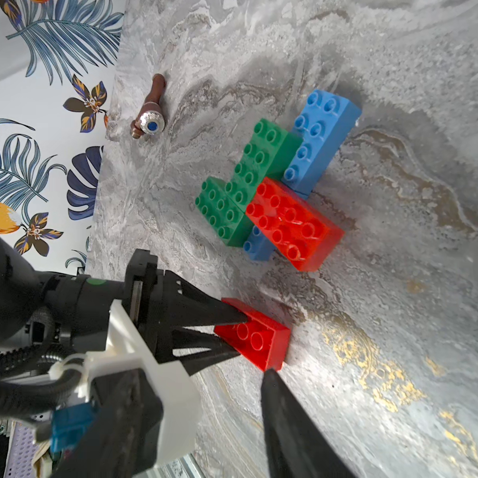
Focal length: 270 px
Suppose you drive the end effector forward by 6 cm. Would you still come up short of the blue brick seen at 324,123? Yes or no?

Yes

What's the straight-line gap from fingertip to the brown tap?

About 38.5 cm

Would the gripper still be short of the green brick seen at 231,224 after advancing 29 cm in the direction it points? Yes or no?

No

